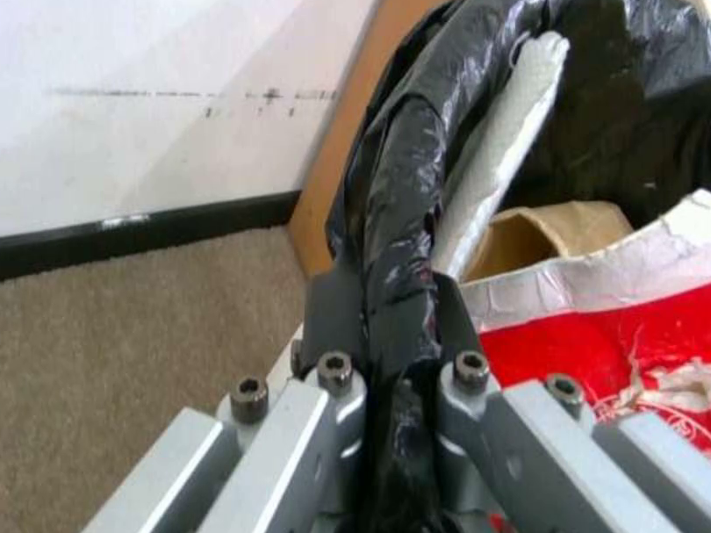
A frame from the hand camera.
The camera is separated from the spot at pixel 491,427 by eight centimetres.
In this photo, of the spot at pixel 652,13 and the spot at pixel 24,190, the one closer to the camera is the spot at pixel 652,13.
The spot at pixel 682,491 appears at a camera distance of seven centimetres.
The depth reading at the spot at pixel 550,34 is thirteen centimetres.
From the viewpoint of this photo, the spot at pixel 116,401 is forty-seven centimetres away.
